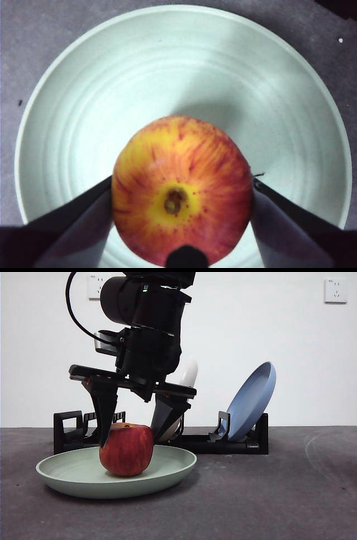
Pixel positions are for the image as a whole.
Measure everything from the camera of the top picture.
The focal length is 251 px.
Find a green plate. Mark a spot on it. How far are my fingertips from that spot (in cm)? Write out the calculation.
Where the fingertips would meet: at (182, 181), depth ≈ 13.4 cm
Green plate: at (83, 112), depth ≈ 16.7 cm
Forward = object depth - fingertip depth = 16.7 - 13.4 = 3.3 cm
Right of the fingertips ≈ -6.5 cm
Down from the fingertips ≈ -4.0 cm
Straight-line distance = sqrt(forward^2 + right^2 + down^2) = sqrt(3.3^2 + (-6.5)^2 + (-4.0)^2) = 8.3 cm
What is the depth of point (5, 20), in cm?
17.7
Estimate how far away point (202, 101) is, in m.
0.167
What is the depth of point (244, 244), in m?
0.168
